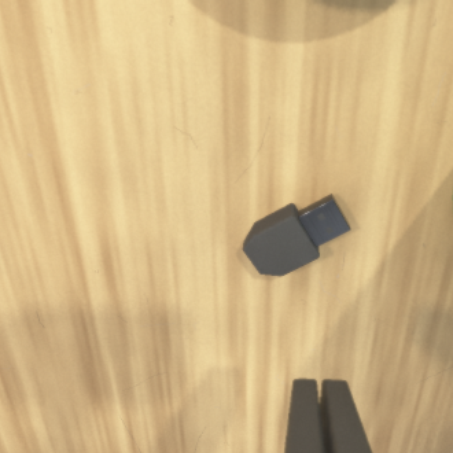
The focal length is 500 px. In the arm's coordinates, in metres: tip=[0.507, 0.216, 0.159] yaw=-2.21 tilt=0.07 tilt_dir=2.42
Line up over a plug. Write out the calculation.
Plug: at (294, 236)
Going straight down, the gripper lands at: (305, 247)
Gap right in the picture ~ -0.004 m
Gap up in the picture ~ 0.003 m
Picture right, in the arm's axes = (cos(yaw), sin(yaw)) = (cos(-2.21), sin(-2.21)) = (-0.597, -0.803)
Picture up, in the arm's axes = (-sin(yaw), cos(yaw)) = (0.803, -0.597)
Move = gap right * picture right + gap up * picture up = -0.004 * (-0.597, -0.803) + 0.003 * (0.803, -0.597) = (0.005, 0.001) m
New position = tip + move = (0.507, 0.216) + (0.005, 0.001) = (0.512, 0.217) m
Length of the move = sqrt(0.005**2 + 0.001**2) = 0.005 m
Lined up to begin with (within 0.02 m)? 0.005 < 0.02, so yes
